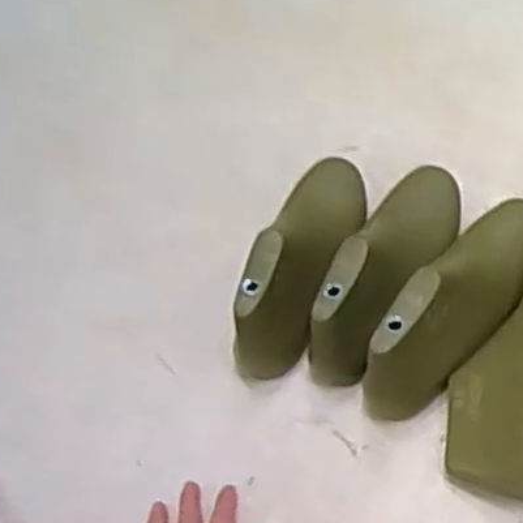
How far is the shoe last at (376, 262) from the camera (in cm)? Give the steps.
Edges: (447, 171), (311, 374)
Real size ≈ 22.5 cm
Apparent size = √((447 − 311)² + (374 − 171)²) = 244 px
Focal length ≈ 840 px
Depth = focal length × real size / apparent size = 840 × 22.5 / 244 = 77.5 cm
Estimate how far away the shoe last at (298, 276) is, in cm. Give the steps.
Edges: (343, 159), (242, 375)
Real size ≈ 22.6 cm
Apparent size = √((343 − 242)² + (375 − 159)²) = 238 px
Depth = focal length × real size / apparent size = 840 × 22.6 / 238 = 79.8 cm
